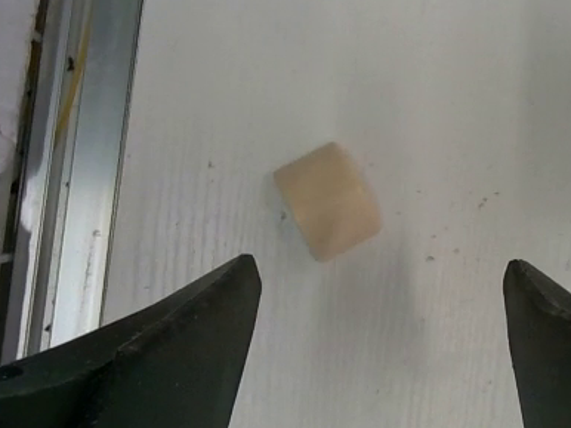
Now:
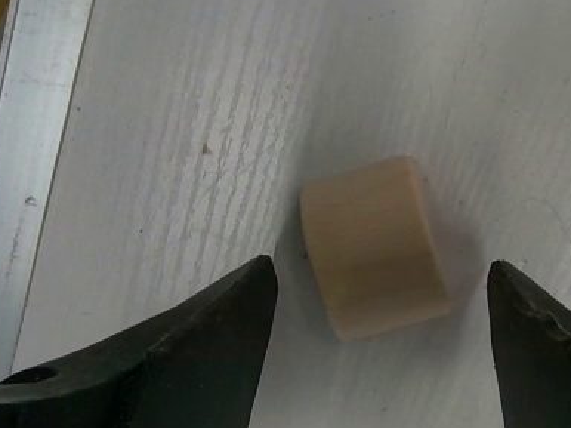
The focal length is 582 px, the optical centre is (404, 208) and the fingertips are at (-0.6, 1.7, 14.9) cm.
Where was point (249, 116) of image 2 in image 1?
[234, 138]
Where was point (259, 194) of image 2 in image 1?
[248, 185]
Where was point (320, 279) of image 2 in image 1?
[299, 227]
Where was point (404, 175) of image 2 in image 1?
[335, 153]
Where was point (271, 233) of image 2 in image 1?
[259, 208]
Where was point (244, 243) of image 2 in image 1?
[243, 218]
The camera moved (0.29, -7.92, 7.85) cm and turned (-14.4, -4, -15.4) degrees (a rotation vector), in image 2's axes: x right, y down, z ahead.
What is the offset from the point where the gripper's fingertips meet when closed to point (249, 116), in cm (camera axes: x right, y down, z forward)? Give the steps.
Match in image 1: (234, 138)
Lens distortion: small
Corrected for the turn = (234, 138) rotated by (14.4, 4, 15.4) degrees = (312, -55)
Shift in y = -55 − 116 = -171 px
Pixels from centre = -55 − 208 = -263 px
Depth = (focal length × move down − pixels from centre × move ahead) ÷ shift = (582 × (-7.92) − (-263) × 7.85) ÷ (-171) = (-4609.44 − (-2064.55)) ÷ (-171) = -2544.89 ÷ (-171) = 14.9 cm
Right of the camera = (x − centre x) × depth ÷ focal length = (249 − 404) × 14.9 ÷ 582 = -4.0 cm
Down from the camera = (y − centre y) × depth ÷ focal length = (116 − 208) × 14.9 ÷ 582 = -2.4 cm
Offset = (right, down, depth) − fingertips = (-4.0, -2.4, 14.9) − (-0.6, 1.7, 14.9) = (-3.4, -4.1, 0.0) cm
Is that point where the fingertips would close? no
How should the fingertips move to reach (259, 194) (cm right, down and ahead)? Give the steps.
Match in image 1: (248, 185)
Lens distortion: small
Corrected for the turn = (248, 185) rotated by (14.4, 4, 15.4) degrees = (316, 0)
Shift in y = 0 − 194 = -194 px
Pixels from centre = 0 − 208 = -208 px
Depth = (focal length × move down − pixels from centre × move ahead) ÷ shift = (582 × (-7.92) − (-208) × 7.85) ÷ (-194) = (-4609.44 − (-1632.8)) ÷ (-194) = -2976.64 ÷ (-194) = 15.3 cm
Right of the camera = (x − centre x) × depth ÷ focal length = (259 − 404) × 15.3 ÷ 582 = -3.8 cm
Down from the camera = (y − centre y) × depth ÷ focal length = (194 − 208) × 15.3 ÷ 582 = -0.4 cm
Offset = (right, down, depth) − fingertips = (-3.8, -0.4, 15.3) − (-0.6, 1.7, 14.9) = (-3.2, -2.1, 0.4) cm
Is that point where the fingertips would close? no
